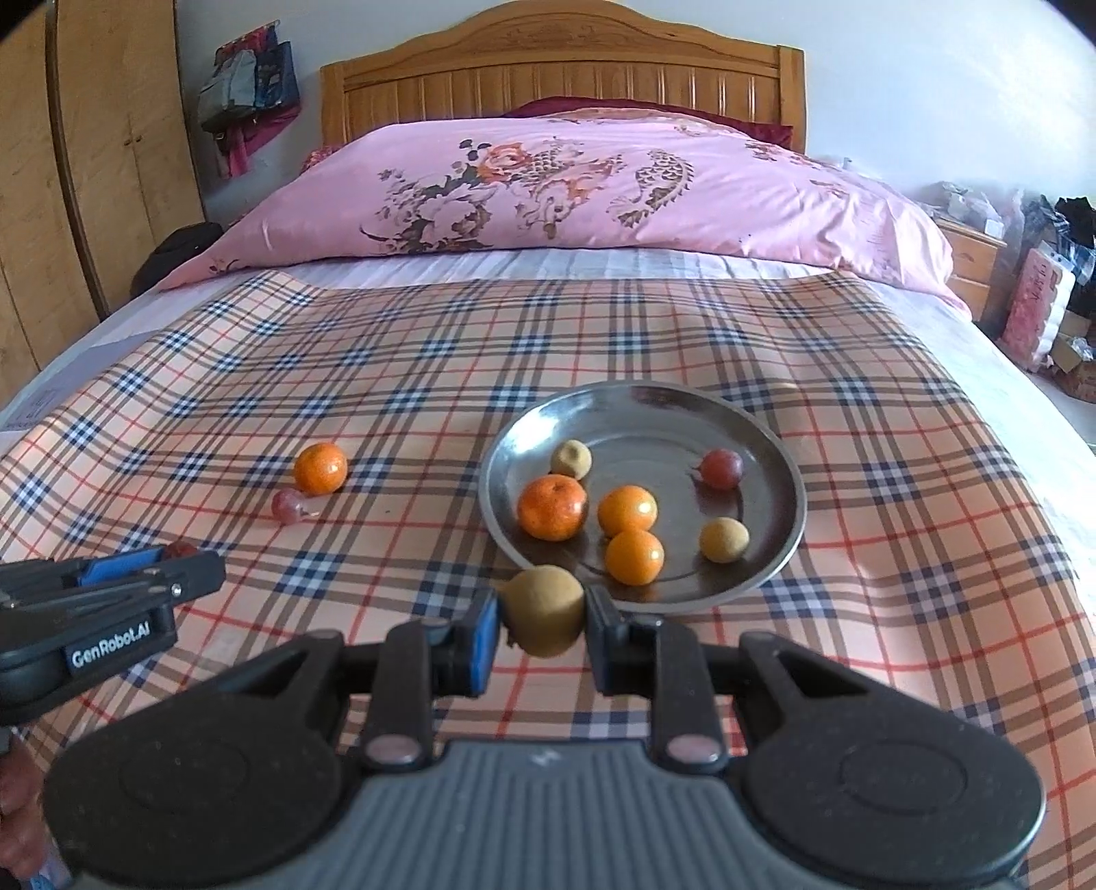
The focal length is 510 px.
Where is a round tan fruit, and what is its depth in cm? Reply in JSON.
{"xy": [542, 598], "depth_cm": 12.7}
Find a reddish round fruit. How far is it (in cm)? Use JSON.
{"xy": [720, 467], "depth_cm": 33.2}
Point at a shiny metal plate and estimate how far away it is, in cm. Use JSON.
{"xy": [649, 434], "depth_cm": 39.2}
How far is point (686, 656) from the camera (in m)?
0.08
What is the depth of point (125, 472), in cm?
40.0
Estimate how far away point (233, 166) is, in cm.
176.2
